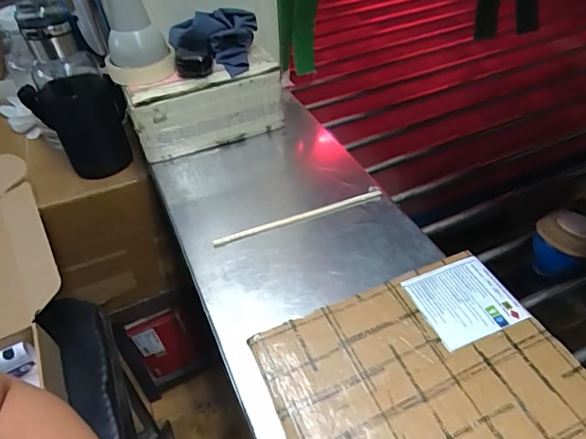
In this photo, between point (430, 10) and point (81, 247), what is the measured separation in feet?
2.939

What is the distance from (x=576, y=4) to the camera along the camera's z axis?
1.004m

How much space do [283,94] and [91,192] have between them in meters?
0.332

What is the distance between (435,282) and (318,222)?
0.142 m

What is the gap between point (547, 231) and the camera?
44.5 cm

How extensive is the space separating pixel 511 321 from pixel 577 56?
28.93 inches

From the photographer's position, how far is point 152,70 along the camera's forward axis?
51.6cm

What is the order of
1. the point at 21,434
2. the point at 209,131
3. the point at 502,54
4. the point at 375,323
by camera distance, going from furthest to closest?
the point at 502,54
the point at 209,131
the point at 375,323
the point at 21,434

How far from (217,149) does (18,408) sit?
39.0cm

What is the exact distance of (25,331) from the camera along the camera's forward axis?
1.837ft

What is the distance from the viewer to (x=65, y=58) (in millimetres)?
575

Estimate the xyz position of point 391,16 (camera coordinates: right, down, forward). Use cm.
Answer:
(22.5, -46.3, 98.5)

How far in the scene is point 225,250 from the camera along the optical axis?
45.6 cm

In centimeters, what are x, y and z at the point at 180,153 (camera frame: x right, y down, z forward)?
(-14.8, -8.6, 56.4)

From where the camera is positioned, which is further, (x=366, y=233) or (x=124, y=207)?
(x=124, y=207)

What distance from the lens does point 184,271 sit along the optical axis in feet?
2.796

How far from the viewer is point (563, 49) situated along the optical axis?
33.94 inches

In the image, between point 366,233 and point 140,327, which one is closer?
point 366,233

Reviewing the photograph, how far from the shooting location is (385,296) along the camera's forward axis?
393 mm

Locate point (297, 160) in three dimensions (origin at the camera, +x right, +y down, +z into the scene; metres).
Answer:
(0.007, -0.086, 0.632)

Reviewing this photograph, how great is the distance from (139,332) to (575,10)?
1.223 meters

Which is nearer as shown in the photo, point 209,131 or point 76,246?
point 209,131

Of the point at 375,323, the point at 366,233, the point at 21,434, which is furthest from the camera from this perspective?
the point at 366,233
